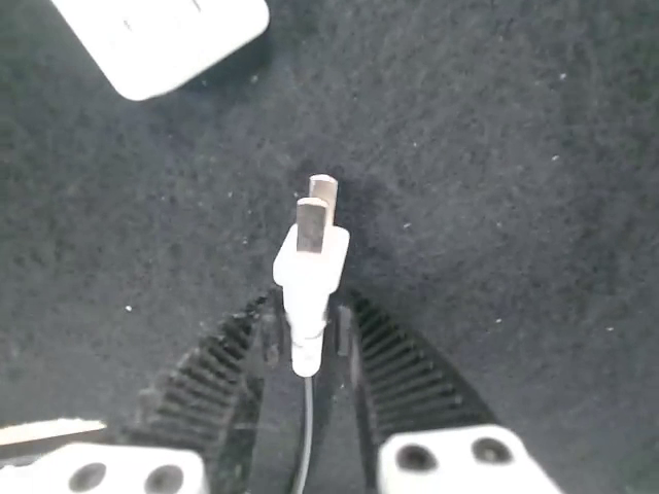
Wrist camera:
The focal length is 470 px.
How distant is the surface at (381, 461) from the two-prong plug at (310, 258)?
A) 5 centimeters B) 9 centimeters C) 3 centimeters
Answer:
A
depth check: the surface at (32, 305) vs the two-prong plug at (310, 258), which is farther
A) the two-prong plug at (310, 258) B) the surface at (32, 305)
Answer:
B
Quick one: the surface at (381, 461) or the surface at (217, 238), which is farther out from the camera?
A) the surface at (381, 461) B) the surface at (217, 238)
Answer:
B
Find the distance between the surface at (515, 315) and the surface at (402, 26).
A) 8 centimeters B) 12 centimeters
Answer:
A
